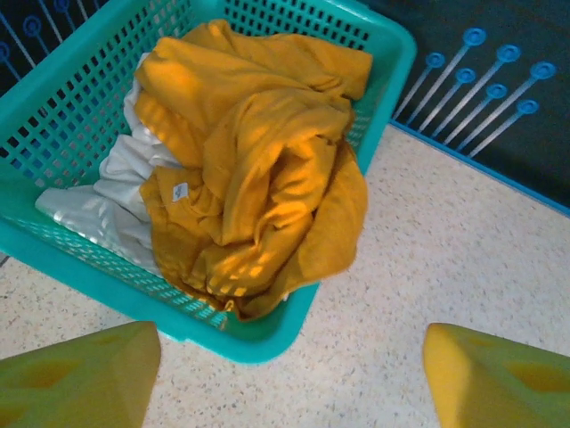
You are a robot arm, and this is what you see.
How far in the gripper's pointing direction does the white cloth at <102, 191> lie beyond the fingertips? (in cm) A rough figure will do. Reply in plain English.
Looking down the gripper's axis, the fingertips are behind the white cloth at <102, 191> by 22 centimeters.

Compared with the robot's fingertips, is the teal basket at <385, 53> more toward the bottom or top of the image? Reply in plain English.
The teal basket at <385, 53> is nearer the top of the image than the robot's fingertips.

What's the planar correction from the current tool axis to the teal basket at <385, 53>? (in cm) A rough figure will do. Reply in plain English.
To center the teal basket at <385, 53> on the tool axis, the gripper moves 10 centimeters to the right and 6 centimeters up.

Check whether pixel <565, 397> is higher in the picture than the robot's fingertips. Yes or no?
No.

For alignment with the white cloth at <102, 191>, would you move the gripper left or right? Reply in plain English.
From the hand's current position, the white cloth at <102, 191> is to the left.

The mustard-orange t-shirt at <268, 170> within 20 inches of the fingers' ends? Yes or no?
Yes.

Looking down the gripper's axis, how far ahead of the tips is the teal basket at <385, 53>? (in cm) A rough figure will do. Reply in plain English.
In the pointing direction, the distance still to close between the jaws and the teal basket at <385, 53> is 33 centimeters.

